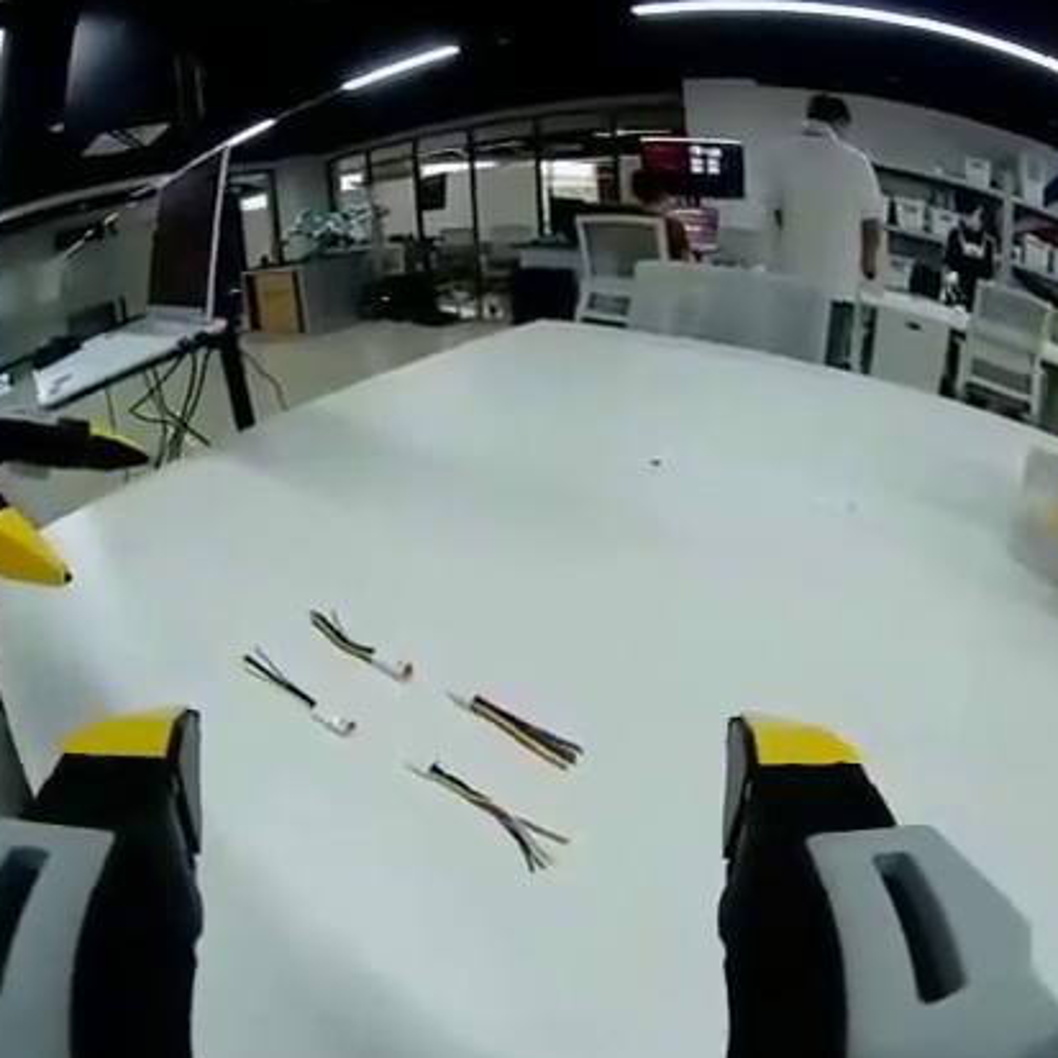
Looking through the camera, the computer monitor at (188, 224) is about 645 mm away.
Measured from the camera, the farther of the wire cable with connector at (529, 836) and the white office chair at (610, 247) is the white office chair.
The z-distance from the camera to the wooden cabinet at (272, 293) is 4873 mm.
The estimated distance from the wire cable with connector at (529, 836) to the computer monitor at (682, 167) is 3655 mm.
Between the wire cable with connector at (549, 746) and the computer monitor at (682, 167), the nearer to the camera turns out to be the wire cable with connector.
